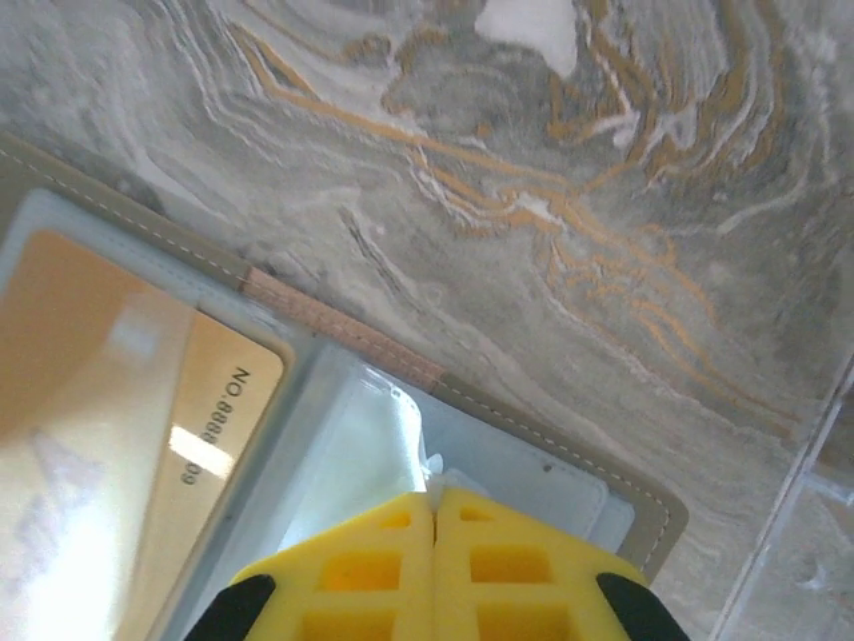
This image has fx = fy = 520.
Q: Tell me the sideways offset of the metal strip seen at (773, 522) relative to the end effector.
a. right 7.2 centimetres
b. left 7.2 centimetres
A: a
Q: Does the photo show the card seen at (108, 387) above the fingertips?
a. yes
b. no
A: a
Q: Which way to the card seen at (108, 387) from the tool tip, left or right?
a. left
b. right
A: a
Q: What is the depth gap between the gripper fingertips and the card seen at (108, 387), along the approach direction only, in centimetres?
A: 1.3 centimetres
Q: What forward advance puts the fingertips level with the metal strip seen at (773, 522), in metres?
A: 0.011 metres
